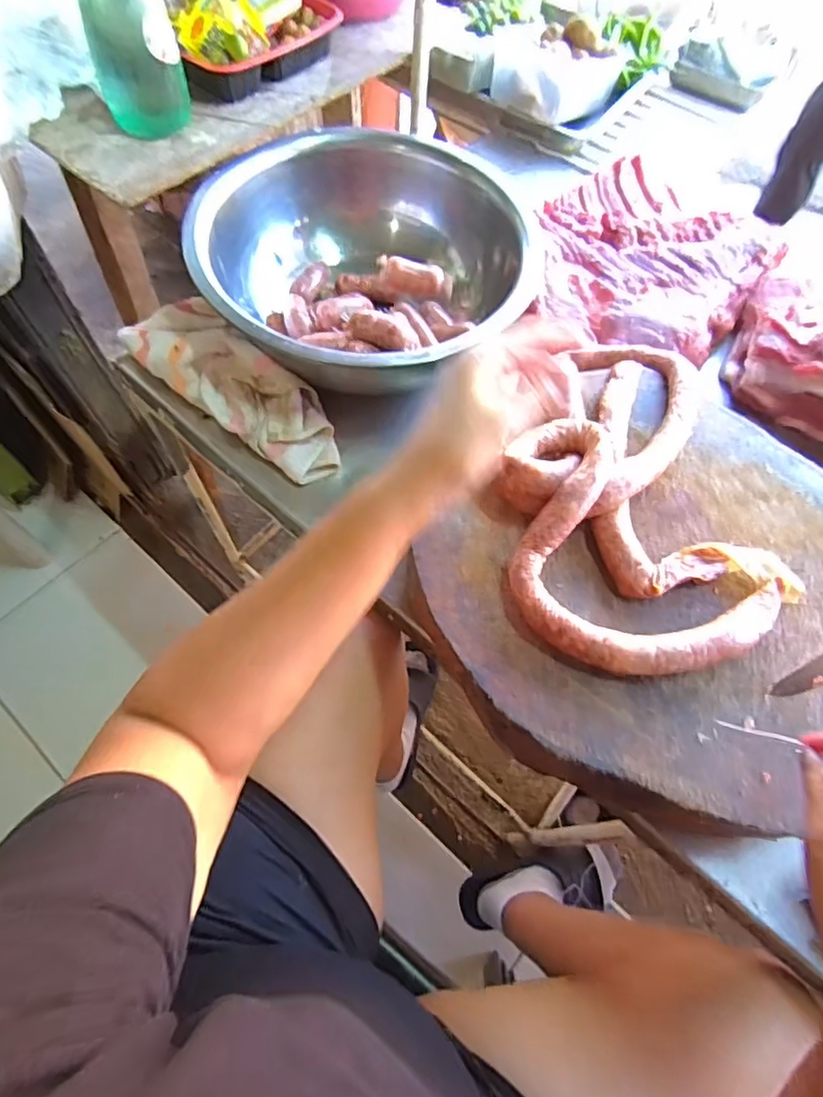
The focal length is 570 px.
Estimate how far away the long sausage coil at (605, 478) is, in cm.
50.4
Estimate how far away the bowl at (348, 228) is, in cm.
66.5
